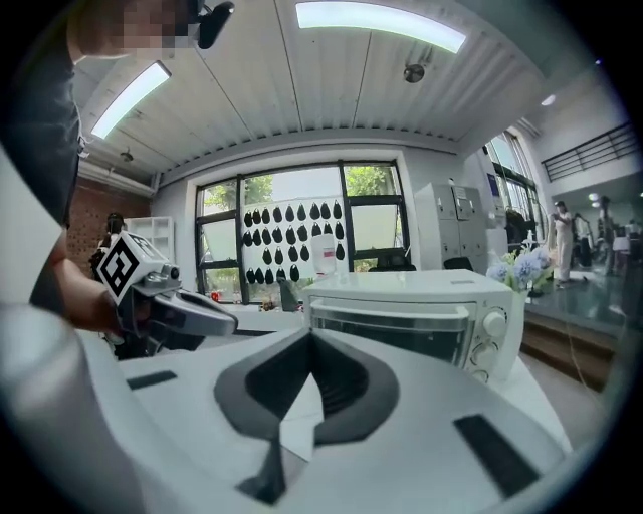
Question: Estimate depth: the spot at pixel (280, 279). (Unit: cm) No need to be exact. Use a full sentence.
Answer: Measured from the camera, the spot at pixel (280, 279) is 219 cm away.

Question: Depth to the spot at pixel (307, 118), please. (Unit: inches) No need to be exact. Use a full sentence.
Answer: Seen from the camera, the spot at pixel (307, 118) lies at a depth of 64 in.

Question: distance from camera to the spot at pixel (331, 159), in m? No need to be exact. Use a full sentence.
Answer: The camera is separated from the spot at pixel (331, 159) by 2.18 m.

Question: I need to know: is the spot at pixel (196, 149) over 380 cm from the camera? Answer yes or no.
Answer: no

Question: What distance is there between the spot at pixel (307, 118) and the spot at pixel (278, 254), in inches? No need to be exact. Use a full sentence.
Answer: As the crow flies, the spot at pixel (307, 118) to the spot at pixel (278, 254) is 79 in.

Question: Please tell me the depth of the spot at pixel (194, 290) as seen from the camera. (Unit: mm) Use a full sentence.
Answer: The camera sees the spot at pixel (194, 290) at a depth of 2201 mm.

